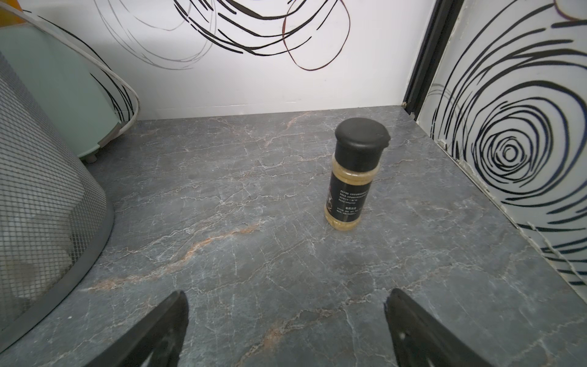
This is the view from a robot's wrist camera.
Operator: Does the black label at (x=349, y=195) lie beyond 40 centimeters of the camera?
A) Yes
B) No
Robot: B
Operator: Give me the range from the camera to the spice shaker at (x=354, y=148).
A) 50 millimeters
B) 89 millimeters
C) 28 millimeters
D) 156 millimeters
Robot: D
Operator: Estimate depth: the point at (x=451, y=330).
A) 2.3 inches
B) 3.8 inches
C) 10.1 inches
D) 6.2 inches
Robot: D
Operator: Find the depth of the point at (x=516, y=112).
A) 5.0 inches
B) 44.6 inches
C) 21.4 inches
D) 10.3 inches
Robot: D
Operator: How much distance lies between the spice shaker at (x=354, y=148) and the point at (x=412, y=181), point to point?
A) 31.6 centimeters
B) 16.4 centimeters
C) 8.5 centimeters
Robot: B
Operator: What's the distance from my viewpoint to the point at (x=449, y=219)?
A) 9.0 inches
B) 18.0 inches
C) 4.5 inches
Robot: A
